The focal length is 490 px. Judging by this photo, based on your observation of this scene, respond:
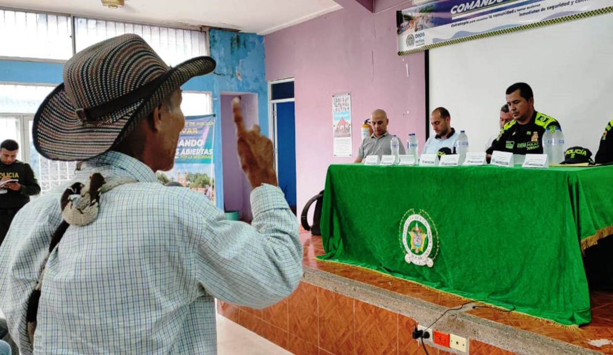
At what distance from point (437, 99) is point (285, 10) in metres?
2.57

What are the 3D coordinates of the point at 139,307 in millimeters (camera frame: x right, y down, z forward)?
(-250, 195, 733)

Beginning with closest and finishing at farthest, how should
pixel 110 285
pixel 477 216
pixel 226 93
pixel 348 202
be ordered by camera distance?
pixel 110 285
pixel 477 216
pixel 348 202
pixel 226 93

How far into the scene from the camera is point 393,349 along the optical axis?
2613 mm

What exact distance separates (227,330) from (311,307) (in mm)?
833

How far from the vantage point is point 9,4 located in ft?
19.3

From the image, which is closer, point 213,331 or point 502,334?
point 213,331

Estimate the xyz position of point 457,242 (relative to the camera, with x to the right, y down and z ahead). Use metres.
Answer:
(0.85, 0.36, 2.74)

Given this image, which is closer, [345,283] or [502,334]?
[502,334]

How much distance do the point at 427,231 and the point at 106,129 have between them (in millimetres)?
2414

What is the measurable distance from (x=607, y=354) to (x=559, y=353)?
0.17m

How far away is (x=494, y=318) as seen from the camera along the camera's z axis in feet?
7.50

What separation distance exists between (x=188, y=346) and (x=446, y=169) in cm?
222

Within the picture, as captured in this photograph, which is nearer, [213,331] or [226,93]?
[213,331]

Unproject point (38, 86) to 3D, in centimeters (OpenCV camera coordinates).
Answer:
(-342, -116, 623)

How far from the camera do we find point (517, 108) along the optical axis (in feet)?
12.1

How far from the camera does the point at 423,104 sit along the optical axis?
5.41 metres

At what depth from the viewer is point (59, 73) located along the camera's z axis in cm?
634

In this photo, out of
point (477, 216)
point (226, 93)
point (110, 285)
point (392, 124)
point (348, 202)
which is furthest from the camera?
point (226, 93)

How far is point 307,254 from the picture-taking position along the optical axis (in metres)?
3.73

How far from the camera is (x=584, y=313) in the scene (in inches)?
84.9

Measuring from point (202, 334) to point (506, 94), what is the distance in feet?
12.9

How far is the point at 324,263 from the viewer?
344 centimetres
